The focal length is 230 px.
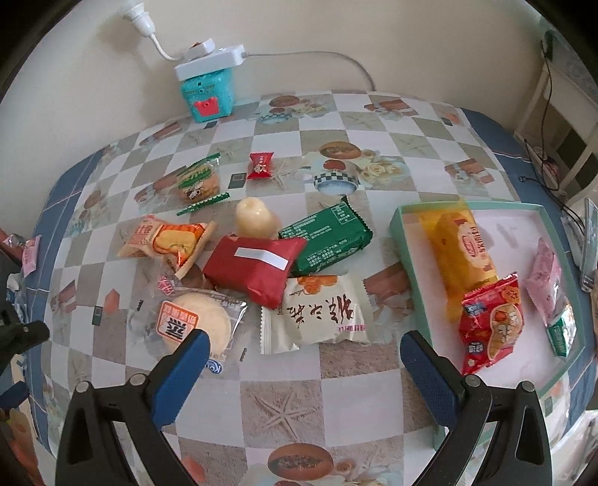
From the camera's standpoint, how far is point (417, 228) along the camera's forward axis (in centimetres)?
21.5

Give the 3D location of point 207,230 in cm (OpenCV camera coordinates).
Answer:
(-9.2, -3.2, 20.7)

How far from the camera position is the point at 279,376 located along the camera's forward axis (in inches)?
6.64

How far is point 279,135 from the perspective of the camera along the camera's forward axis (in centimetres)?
28.9

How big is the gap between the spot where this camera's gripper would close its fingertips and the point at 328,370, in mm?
66

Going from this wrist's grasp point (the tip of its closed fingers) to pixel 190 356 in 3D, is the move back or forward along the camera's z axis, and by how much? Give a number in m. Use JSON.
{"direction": "back", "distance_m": 0.046}

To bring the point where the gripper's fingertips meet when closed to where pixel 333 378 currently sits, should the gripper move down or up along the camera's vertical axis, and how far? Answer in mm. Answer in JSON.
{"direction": "down", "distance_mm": 55}

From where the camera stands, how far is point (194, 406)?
156mm

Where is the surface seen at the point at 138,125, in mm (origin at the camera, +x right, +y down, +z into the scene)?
(-367, -308, 344)

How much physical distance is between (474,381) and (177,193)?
0.33 metres

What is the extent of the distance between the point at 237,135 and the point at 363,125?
19.1cm

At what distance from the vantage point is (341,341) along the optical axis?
0.18 meters

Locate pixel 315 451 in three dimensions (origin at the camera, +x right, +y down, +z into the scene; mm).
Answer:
(10, 152, 140)

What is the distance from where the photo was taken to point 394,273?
200mm

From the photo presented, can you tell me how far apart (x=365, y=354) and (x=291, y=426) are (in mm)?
85

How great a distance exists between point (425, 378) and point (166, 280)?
18.1 cm

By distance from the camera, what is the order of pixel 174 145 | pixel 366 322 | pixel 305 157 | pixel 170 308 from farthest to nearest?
pixel 174 145 > pixel 305 157 > pixel 366 322 > pixel 170 308

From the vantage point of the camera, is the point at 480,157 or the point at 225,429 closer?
the point at 225,429

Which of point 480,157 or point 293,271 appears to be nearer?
point 293,271

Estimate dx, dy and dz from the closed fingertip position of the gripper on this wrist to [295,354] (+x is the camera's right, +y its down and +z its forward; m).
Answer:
(-0.007, 0.037, 0.046)

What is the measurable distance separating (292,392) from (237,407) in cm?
4.9

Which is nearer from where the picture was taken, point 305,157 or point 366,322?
point 366,322

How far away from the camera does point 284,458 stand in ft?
0.45

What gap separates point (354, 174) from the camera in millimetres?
251

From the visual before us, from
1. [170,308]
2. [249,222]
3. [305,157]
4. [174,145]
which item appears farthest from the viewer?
[174,145]

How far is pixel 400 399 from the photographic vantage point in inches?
6.08

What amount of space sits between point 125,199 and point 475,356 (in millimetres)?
460
